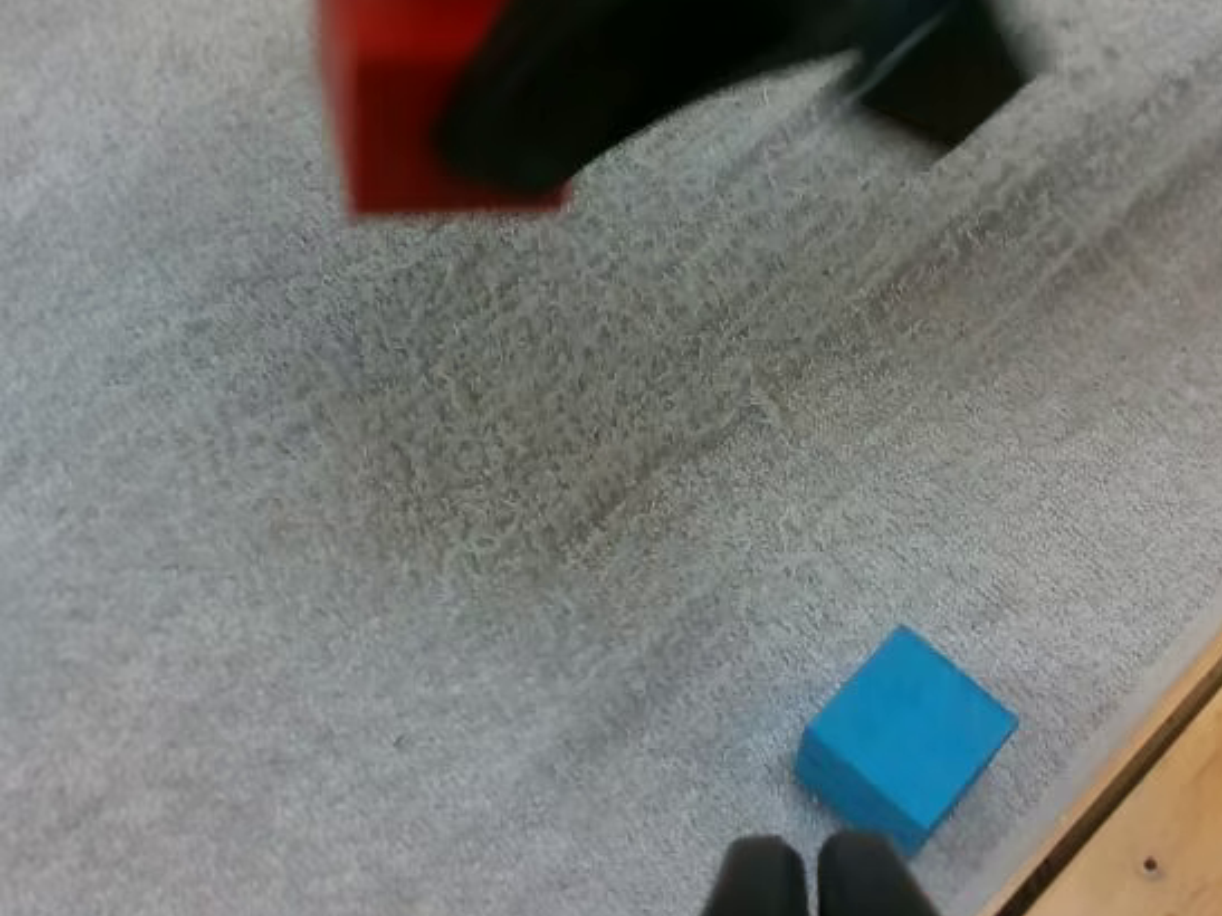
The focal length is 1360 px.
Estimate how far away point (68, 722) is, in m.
0.375
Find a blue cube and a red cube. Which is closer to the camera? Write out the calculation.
Blue cube: at (908, 731), depth ≈ 33.9 cm
Red cube: at (403, 88), depth ≈ 21.5 cm
Compare the depths: 21.5 < 33.9
Answer: red cube
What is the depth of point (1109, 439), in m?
0.430
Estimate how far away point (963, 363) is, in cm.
43.9
